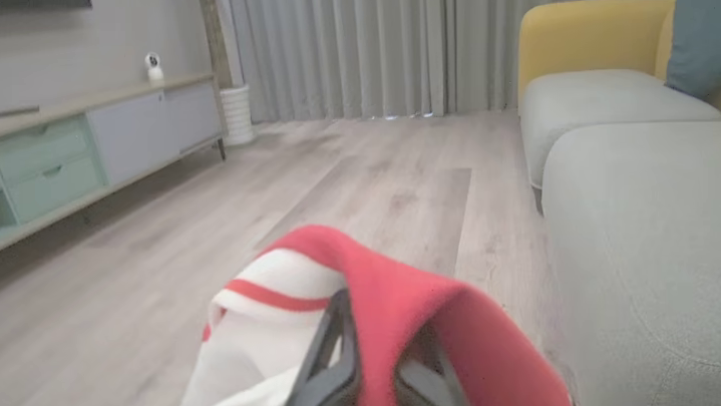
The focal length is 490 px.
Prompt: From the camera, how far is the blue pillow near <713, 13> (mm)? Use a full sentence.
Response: From the viewpoint of this photo, the blue pillow near <713, 13> is 1582 mm away.

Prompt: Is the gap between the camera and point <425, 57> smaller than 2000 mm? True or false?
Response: false

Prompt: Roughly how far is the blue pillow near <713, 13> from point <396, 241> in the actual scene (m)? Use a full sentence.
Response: The distance separating the blue pillow near <713, 13> and point <396, 241> is roughly 1.254 m.

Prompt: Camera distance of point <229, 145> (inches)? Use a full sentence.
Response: Point <229, 145> has a depth from the camera of 133.4 in.

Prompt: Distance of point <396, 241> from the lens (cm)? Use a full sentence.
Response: Point <396, 241> sits 168.4 cm from the camera.

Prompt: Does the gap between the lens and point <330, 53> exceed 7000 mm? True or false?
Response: false

